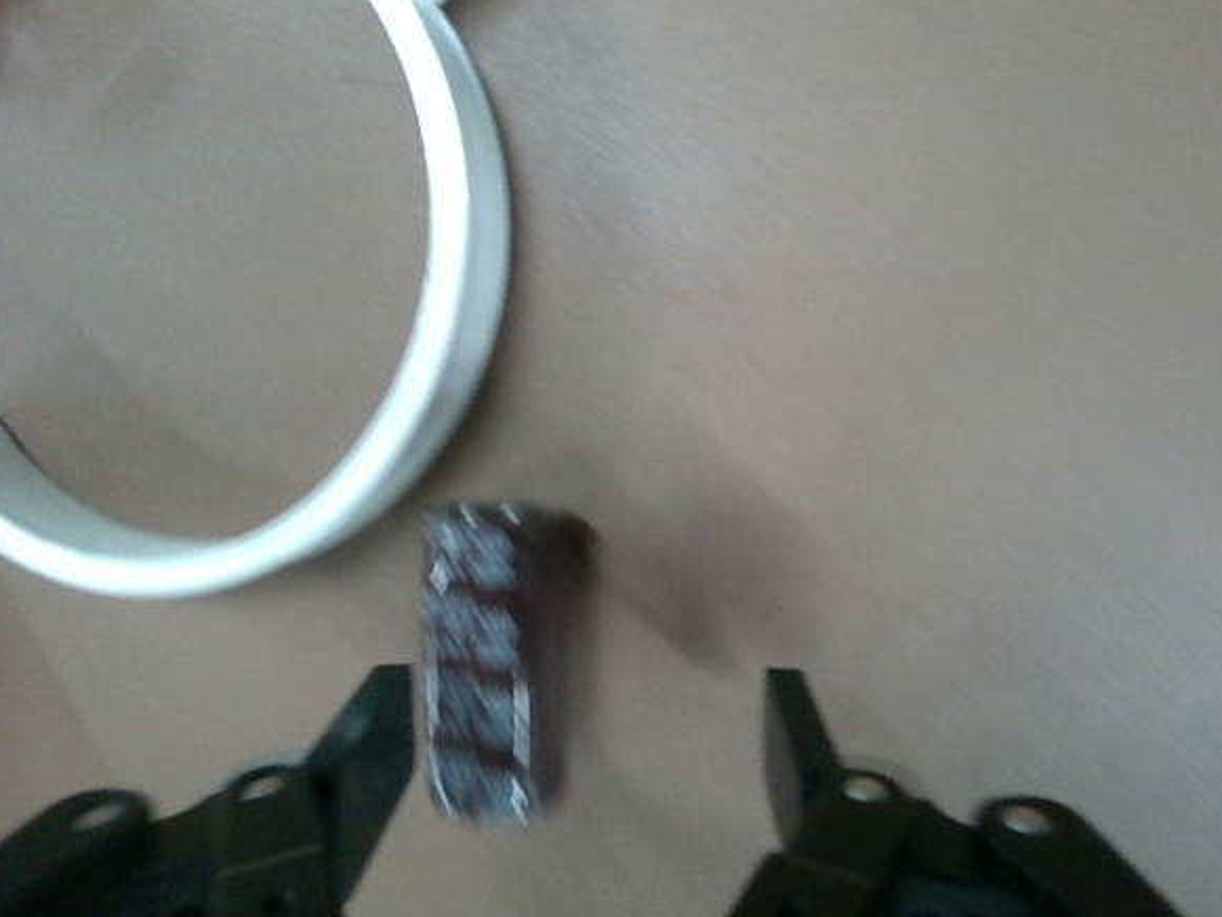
1. How far does the capacitor at pixel (484,686) extend at its longest? Tell me briefly.
2.5 inches end to end.
2. What's the straight distance from the white curved clip at pixel (413,413) over to the table at pixel (926,226)? Tell me briefly.
~4.5 inches
